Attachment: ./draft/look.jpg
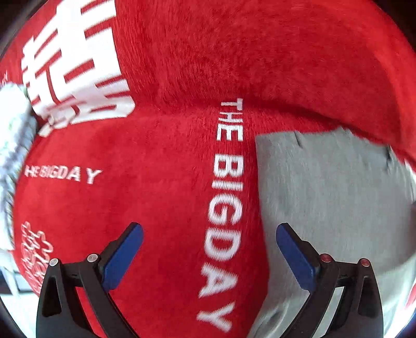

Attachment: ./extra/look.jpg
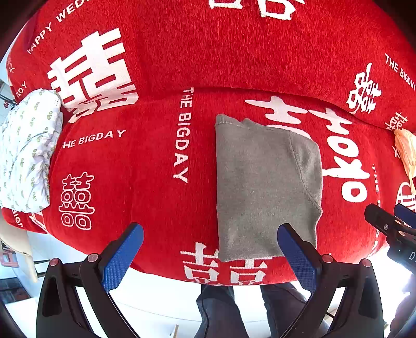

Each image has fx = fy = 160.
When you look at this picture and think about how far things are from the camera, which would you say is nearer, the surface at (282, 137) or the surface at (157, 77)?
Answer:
surface at (282, 137)
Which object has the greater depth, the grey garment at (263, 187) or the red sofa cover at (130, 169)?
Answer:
red sofa cover
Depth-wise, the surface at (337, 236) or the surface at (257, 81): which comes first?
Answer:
surface at (337, 236)
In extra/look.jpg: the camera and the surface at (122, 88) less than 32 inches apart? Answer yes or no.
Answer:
Yes
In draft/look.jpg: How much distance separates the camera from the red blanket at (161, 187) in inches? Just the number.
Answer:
6.9
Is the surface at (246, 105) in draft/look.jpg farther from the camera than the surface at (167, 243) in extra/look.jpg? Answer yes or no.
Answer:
No
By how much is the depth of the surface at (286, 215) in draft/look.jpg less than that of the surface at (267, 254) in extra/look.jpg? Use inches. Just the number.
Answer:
4.4
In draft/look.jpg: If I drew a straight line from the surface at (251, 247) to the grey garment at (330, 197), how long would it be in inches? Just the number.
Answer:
3.8
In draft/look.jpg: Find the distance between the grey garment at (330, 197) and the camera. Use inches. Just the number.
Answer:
5.1
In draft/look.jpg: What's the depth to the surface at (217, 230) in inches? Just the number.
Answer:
5.9
